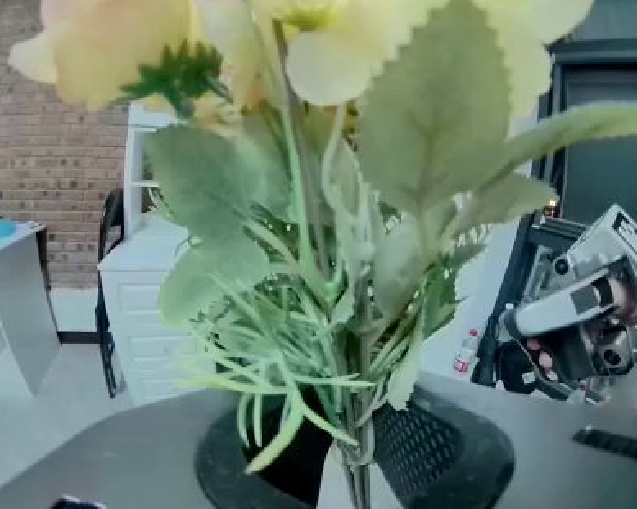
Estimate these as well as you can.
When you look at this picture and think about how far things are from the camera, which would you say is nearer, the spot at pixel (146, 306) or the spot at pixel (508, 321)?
the spot at pixel (508, 321)
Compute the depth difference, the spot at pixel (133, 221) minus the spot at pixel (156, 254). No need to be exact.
13 cm
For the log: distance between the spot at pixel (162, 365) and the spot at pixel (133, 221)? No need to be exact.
65 cm
